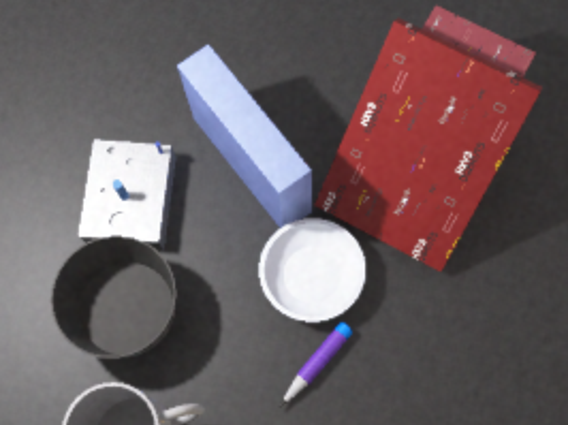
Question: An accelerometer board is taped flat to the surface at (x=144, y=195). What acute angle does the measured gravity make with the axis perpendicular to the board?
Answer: ~0 degrees

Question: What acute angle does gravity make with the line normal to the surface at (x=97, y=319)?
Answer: ~0 degrees

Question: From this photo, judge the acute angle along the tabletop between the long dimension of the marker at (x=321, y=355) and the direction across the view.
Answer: ~50 degrees

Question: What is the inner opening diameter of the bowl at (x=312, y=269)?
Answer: ~0.098 meters

